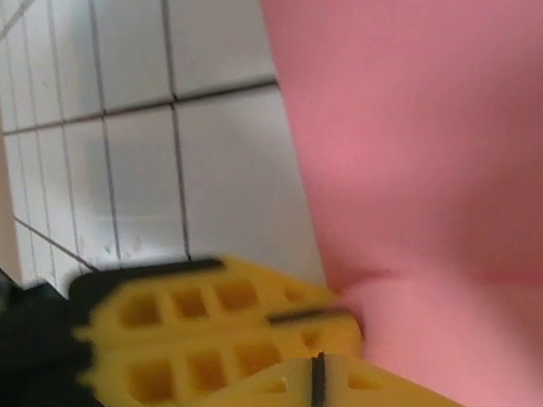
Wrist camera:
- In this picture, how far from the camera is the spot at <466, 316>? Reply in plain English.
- Depth: 110 mm.
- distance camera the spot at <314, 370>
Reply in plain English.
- 83 mm or so.
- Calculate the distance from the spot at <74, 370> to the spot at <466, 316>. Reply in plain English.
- Looks like 85 mm.
